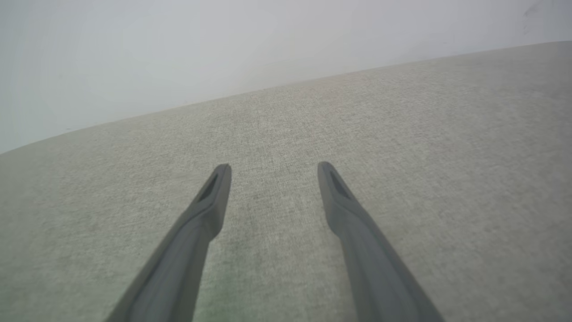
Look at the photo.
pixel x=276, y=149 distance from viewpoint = 6.8 inches
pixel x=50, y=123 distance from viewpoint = 12.9 inches
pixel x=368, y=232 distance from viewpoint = 2.6 inches
